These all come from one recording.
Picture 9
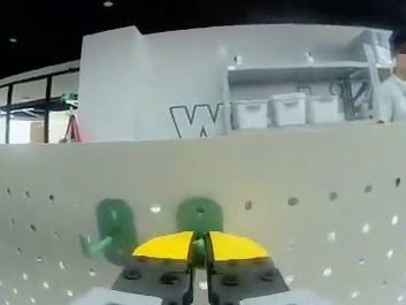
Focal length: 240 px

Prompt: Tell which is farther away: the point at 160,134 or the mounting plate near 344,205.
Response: The point at 160,134.

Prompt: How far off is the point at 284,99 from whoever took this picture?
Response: ~1919 mm.

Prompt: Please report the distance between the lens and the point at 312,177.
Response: ~127 mm.

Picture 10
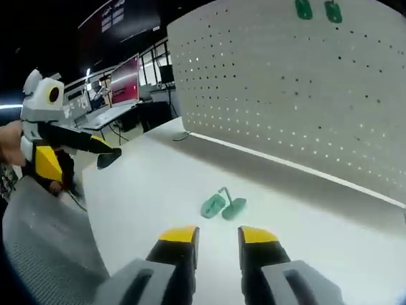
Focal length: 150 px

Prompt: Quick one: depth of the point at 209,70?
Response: ~316 mm.

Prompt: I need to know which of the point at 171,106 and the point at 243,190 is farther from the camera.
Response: The point at 171,106.

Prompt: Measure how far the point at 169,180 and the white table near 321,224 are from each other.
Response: ~296 mm.

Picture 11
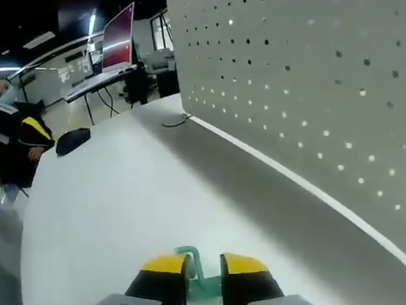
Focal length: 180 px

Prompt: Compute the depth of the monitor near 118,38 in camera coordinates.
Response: ~548 mm.

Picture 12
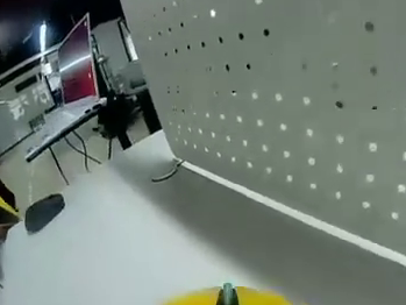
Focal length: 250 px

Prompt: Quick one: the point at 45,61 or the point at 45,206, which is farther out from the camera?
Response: The point at 45,61.

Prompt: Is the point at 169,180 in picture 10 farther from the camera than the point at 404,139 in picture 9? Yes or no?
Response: Yes.

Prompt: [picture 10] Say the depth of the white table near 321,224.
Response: ~155 mm.

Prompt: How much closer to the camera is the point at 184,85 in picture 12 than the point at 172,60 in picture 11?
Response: 2234 mm.

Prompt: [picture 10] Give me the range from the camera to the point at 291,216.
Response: ~185 mm.

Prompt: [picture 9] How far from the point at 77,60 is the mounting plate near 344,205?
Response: ~3955 mm.

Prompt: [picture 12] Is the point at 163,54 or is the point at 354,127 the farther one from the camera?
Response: The point at 163,54.

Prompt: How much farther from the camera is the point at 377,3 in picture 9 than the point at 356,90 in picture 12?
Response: 1851 mm.

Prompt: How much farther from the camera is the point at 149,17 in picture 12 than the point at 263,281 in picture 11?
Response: 201 mm.

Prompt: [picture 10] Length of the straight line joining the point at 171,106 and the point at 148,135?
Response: ~2001 mm.

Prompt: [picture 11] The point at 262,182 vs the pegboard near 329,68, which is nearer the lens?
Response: The pegboard near 329,68.

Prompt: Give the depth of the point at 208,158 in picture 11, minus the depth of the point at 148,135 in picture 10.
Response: -310 mm.

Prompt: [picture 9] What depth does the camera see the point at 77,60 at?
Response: ~3213 mm.

